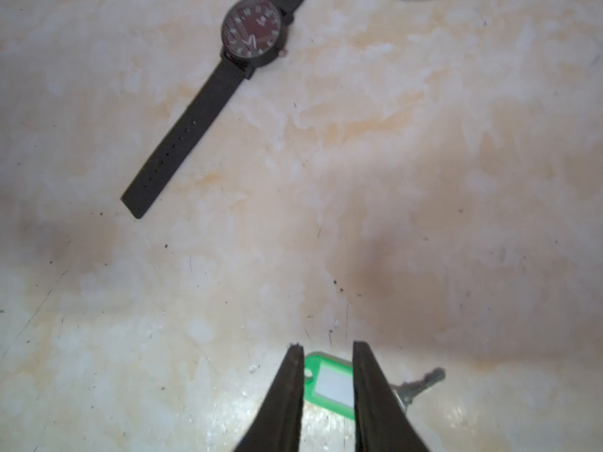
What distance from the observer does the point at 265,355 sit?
14.6 cm

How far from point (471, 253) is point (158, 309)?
0.597 ft

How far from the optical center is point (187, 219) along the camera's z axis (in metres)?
0.166

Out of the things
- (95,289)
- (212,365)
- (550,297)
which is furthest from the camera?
(95,289)

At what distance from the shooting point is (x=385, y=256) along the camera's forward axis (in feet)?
0.435

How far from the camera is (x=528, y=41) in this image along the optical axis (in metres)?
0.121

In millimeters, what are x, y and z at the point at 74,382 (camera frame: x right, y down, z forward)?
(-141, 91, 177)

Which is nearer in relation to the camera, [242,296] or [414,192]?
[414,192]

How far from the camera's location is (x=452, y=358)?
0.395ft

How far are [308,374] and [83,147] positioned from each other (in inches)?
8.10

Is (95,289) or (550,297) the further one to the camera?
(95,289)

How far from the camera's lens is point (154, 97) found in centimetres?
18.0

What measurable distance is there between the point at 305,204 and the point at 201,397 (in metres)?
0.119

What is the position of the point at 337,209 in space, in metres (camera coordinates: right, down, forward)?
(0.021, -0.009, 0.141)

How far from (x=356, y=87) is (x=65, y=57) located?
21.7cm

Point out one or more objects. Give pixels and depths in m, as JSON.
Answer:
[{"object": "oblong plastic tag", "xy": [329, 379], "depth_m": 0.135}, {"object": "slim wristwatch", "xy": [252, 29], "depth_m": 0.156}]

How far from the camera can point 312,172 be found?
0.482ft

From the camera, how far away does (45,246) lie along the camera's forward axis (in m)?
0.193
